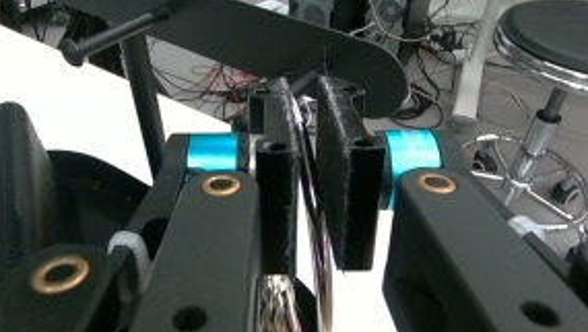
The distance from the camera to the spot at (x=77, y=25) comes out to 4 feet.
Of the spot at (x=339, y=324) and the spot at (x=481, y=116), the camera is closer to the spot at (x=339, y=324).
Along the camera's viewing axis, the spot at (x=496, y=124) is 5 feet out.
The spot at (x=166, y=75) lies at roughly 6 feet from the camera.
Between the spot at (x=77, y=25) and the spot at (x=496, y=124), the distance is 4 feet.
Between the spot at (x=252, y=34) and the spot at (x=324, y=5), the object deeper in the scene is the spot at (x=324, y=5).
